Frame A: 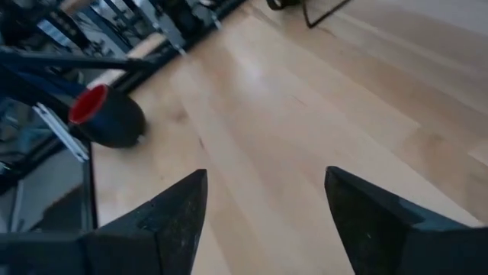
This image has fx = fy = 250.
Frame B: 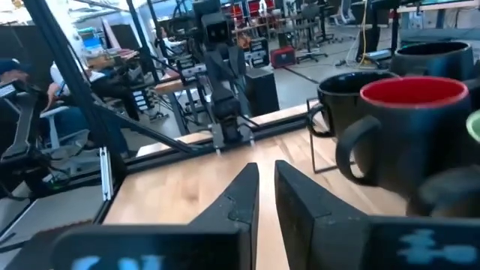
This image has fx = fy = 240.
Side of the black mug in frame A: left.
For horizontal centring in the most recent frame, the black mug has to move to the left.
